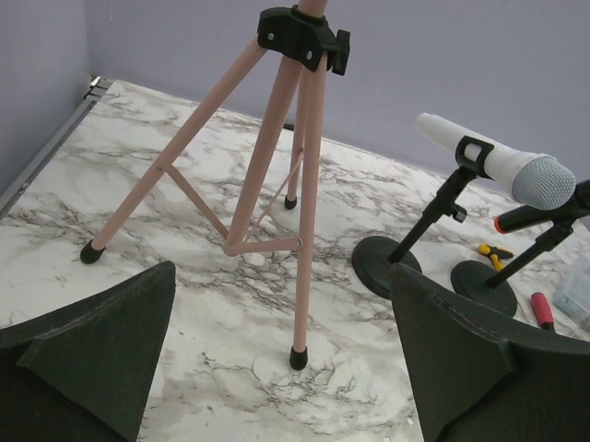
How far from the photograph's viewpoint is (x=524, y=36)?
63.3 centimetres

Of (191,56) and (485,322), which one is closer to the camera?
(485,322)

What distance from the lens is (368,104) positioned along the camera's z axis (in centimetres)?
72.0

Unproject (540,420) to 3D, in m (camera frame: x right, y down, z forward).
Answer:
(0.041, 0.033, 0.061)

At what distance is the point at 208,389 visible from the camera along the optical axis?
35.2 centimetres

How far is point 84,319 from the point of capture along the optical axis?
0.087m

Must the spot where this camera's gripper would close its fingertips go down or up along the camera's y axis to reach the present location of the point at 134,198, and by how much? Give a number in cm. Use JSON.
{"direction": "up", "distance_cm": 4.5}

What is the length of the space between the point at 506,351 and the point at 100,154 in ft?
1.856

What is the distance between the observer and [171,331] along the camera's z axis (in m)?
0.377

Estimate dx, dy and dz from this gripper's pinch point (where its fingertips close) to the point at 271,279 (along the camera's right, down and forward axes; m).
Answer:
(-0.027, 0.051, 0.317)

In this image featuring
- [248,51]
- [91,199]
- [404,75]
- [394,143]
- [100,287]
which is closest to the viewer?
[248,51]

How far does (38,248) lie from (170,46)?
425 millimetres

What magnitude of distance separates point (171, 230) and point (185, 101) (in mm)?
323

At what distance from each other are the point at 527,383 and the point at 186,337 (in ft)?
1.201

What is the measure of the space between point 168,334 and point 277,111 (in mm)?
251

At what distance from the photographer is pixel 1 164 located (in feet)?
1.434

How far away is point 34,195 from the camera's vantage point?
43.4 centimetres

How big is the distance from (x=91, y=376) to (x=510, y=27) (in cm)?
78.2

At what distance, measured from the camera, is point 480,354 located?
7.6cm

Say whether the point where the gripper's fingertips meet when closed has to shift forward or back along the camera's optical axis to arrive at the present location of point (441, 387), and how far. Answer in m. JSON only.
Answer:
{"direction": "back", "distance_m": 0.052}

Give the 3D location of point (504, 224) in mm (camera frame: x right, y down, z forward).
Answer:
(310, -2, 538)

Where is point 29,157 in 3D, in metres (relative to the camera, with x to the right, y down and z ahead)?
(-0.362, -0.091, 0.482)

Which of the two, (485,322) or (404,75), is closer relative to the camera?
(485,322)

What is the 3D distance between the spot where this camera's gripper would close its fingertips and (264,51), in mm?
189

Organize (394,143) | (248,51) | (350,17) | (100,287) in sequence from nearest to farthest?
(248,51), (100,287), (350,17), (394,143)

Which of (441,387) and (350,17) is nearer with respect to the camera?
(441,387)

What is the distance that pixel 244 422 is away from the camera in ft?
1.123
